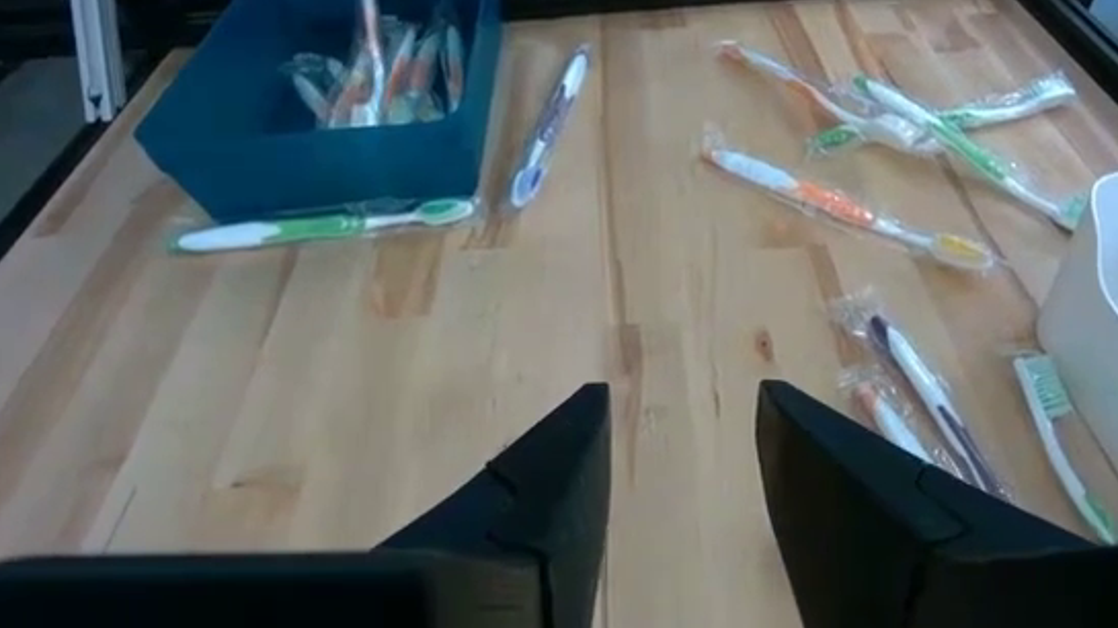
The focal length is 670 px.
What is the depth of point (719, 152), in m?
0.428
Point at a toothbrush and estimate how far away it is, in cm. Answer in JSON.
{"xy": [257, 234], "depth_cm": 39.5}
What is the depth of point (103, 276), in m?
0.388
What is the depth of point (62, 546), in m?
0.281
